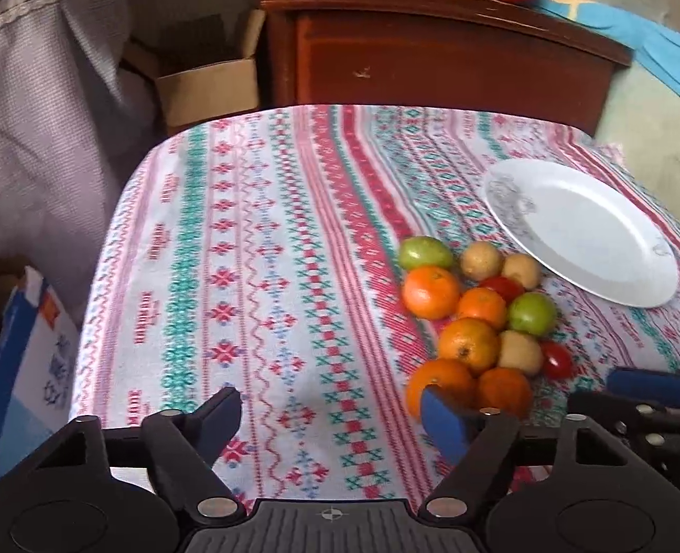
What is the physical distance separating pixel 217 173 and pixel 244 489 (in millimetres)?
272

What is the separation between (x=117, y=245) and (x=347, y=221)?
176 mm

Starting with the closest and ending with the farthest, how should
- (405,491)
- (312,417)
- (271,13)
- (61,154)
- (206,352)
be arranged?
(405,491) → (312,417) → (206,352) → (271,13) → (61,154)

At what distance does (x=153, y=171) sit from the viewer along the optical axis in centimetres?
32.7

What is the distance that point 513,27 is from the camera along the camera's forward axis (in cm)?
32.6

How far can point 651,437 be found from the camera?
0.10m

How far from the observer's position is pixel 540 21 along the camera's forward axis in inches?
12.77

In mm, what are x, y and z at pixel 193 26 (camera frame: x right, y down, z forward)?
(-268, -471, 584)

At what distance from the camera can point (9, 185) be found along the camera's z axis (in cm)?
31.2

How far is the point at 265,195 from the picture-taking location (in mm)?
310

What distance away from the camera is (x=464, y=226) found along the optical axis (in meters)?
0.29

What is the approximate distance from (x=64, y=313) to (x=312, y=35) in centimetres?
41.5

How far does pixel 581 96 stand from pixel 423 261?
1.347 feet

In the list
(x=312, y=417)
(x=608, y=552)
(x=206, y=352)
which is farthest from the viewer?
(x=206, y=352)

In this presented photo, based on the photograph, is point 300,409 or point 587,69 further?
point 587,69

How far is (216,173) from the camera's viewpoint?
33.2cm

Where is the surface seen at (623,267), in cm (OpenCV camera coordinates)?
(23.9, -1.1, 26.6)

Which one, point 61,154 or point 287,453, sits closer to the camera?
point 287,453

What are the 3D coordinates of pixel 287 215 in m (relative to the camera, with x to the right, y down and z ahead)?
(-0.039, -0.046, 0.291)

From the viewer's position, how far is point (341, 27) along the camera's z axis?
314 mm

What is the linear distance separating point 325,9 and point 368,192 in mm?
176

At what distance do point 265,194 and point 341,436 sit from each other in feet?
0.69
